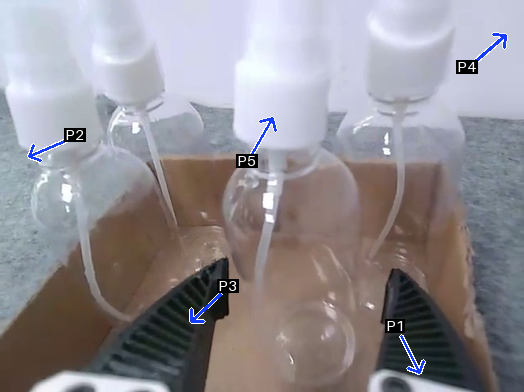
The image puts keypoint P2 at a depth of 35.9 centimetres.
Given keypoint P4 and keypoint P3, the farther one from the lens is keypoint P4.
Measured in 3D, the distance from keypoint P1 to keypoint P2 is 39.3 centimetres.
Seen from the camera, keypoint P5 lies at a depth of 8.7 centimetres.
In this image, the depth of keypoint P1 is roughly 8.0 centimetres.
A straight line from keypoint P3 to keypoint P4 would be 28.2 centimetres long.
